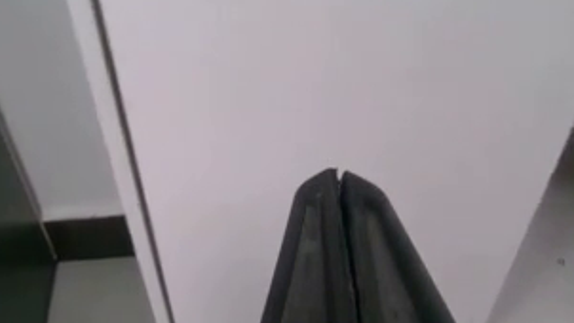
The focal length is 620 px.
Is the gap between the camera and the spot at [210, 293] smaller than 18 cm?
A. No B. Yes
A.
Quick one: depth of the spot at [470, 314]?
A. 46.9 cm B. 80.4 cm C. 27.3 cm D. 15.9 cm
A.
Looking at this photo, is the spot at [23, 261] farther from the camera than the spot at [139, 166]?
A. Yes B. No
A.
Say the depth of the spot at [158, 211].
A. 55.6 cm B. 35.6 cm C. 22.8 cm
B.
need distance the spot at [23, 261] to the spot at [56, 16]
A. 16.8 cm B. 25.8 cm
B.
